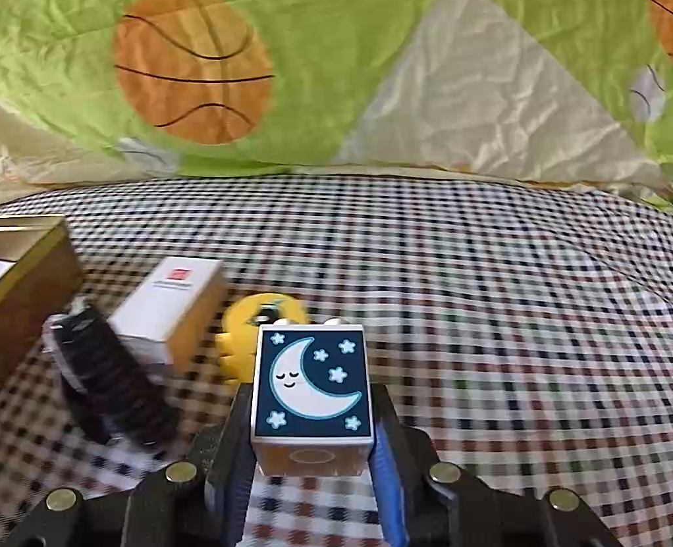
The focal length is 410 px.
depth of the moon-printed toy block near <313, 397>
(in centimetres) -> 10.0 cm
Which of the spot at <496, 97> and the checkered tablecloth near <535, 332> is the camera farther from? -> The spot at <496, 97>
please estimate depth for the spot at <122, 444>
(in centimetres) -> 15.4 cm
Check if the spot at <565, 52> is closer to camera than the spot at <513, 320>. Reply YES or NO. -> NO
